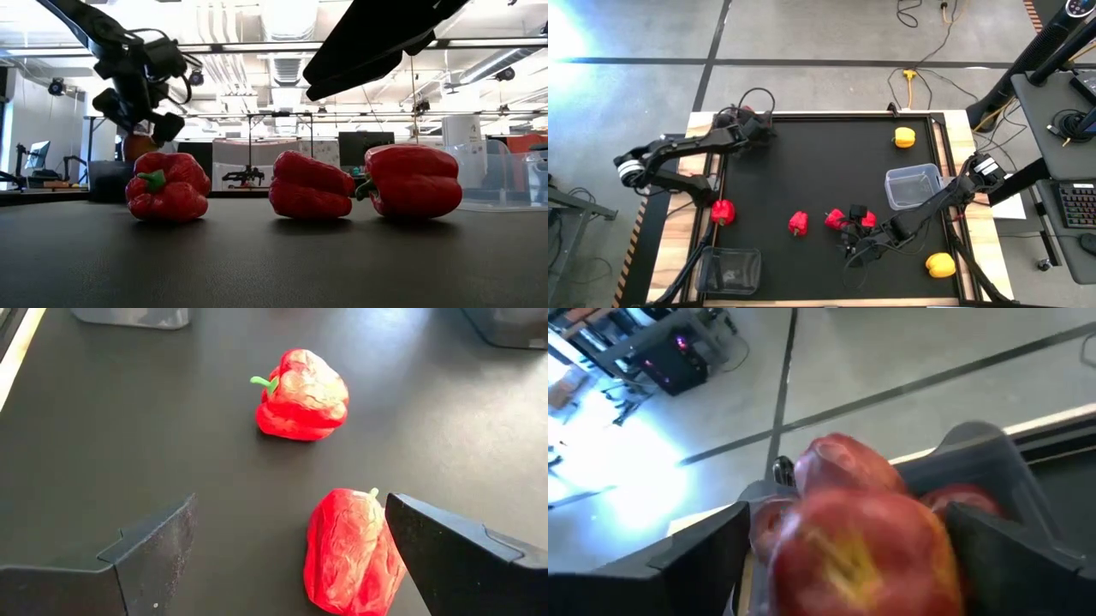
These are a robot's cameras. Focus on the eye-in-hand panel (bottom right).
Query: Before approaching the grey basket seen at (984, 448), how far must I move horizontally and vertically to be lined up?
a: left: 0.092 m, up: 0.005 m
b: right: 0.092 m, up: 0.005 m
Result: b
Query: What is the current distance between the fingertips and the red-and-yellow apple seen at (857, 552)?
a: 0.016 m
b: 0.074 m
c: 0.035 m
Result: c
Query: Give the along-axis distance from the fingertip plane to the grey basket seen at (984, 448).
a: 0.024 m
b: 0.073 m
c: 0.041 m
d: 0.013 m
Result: b
